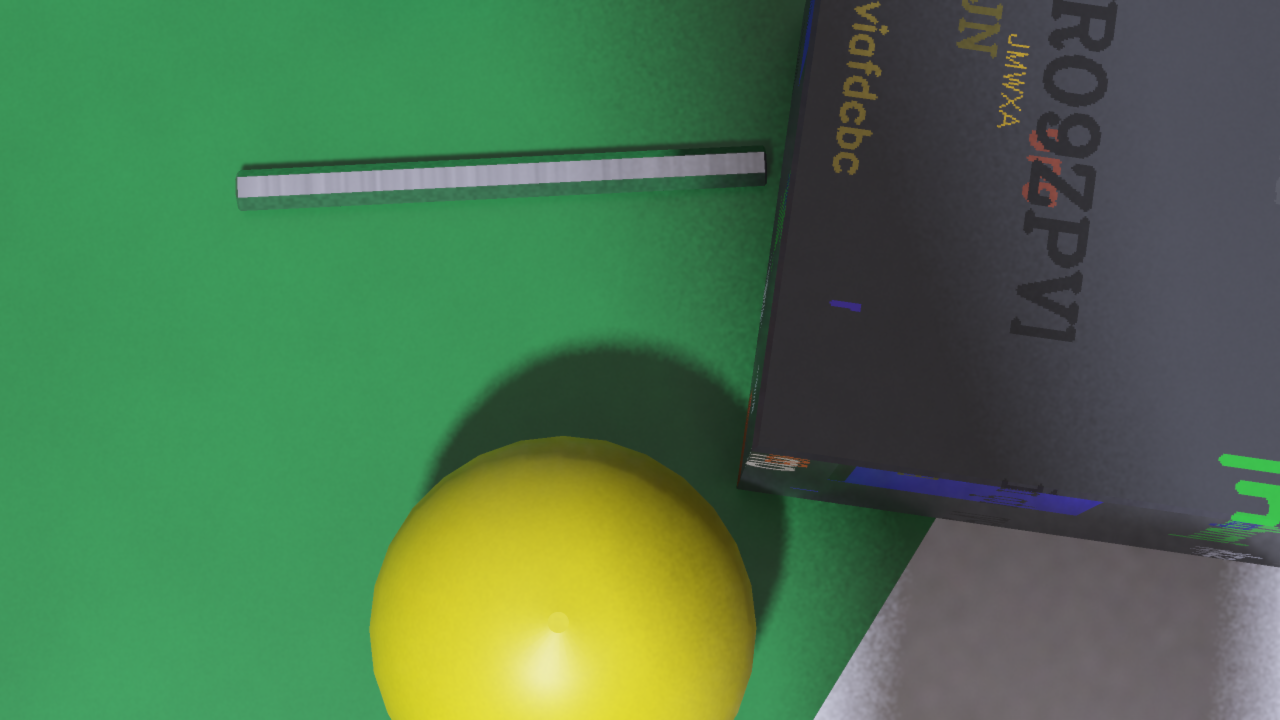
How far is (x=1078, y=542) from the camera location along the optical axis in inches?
18.71

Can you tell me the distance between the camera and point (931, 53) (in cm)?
41.7

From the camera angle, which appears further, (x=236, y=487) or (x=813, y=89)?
(x=236, y=487)

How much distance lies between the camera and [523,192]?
0.477m

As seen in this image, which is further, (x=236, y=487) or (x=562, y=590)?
(x=236, y=487)

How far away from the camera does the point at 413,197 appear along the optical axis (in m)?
0.477

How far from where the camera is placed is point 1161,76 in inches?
16.38

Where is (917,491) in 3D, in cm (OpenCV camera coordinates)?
(4.0, 1.9, 43.4)

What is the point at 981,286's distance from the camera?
0.413 meters

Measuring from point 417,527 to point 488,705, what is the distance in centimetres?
3.0

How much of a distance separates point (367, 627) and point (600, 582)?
0.221 ft

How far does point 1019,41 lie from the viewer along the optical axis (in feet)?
1.367

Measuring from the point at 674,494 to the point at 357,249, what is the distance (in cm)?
7.8

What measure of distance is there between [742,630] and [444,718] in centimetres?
4.5

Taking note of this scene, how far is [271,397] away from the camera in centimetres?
47.7

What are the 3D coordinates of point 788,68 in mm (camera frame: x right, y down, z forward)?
(24, -47, 484)

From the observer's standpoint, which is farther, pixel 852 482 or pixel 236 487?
pixel 236 487

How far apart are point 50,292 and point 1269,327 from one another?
19.2 centimetres

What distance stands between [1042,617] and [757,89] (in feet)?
0.313

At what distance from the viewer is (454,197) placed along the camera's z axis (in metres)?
0.478

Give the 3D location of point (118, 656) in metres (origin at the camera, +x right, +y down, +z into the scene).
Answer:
(-0.082, 0.046, 0.472)
